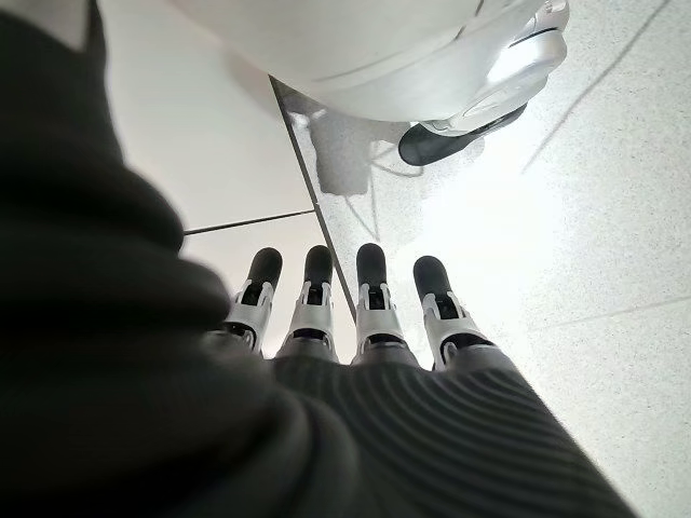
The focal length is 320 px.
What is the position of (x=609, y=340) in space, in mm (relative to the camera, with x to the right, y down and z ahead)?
(461, 128, 500)

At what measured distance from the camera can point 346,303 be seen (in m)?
0.529

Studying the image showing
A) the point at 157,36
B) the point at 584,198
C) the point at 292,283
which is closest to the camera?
the point at 157,36

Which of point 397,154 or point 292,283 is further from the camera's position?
point 397,154

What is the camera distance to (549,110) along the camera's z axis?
475 mm

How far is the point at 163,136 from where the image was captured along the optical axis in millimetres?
259

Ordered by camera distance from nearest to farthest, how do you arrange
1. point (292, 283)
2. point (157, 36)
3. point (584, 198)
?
point (157, 36)
point (292, 283)
point (584, 198)

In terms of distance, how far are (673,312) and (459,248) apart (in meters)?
0.316

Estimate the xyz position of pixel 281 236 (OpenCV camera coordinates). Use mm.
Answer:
(-45, -29, 393)

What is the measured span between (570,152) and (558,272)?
183 mm

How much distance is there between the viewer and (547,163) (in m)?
0.487

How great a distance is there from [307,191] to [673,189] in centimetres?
53.1

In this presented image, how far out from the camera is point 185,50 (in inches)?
12.84

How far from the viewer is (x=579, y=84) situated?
457 mm

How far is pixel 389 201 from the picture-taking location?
22.83 inches

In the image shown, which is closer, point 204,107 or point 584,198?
point 204,107

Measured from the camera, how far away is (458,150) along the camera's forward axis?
0.513 m

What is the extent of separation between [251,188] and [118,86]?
0.156 meters

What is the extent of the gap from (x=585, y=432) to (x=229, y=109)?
0.741 m

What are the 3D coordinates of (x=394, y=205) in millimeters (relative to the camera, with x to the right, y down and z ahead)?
(139, -99, 578)

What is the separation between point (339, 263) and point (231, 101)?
343 mm

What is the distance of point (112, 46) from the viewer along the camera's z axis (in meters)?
0.237

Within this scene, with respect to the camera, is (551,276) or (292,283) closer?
(292,283)
